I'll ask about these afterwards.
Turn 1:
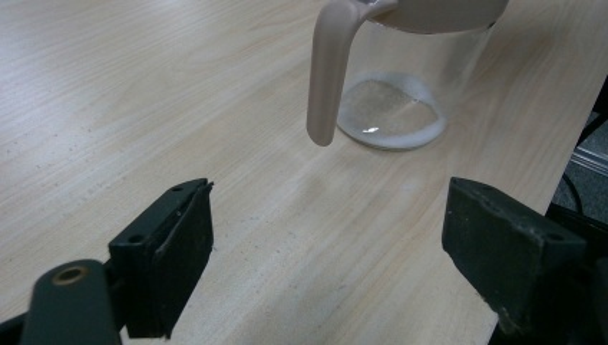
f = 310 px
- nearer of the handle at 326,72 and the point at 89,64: the handle at 326,72
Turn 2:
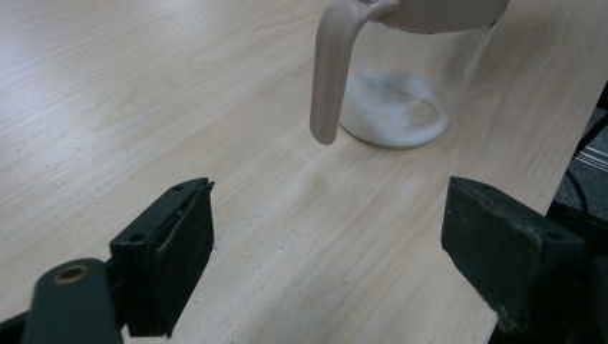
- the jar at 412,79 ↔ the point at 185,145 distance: 138 mm
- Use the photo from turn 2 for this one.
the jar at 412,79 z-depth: 157 mm
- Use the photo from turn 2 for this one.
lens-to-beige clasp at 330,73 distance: 134 mm
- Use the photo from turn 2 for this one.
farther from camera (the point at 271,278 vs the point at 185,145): the point at 185,145
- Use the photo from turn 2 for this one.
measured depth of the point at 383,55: 149 mm
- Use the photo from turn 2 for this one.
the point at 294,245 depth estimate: 154 mm
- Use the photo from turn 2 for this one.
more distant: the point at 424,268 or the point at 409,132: the point at 409,132
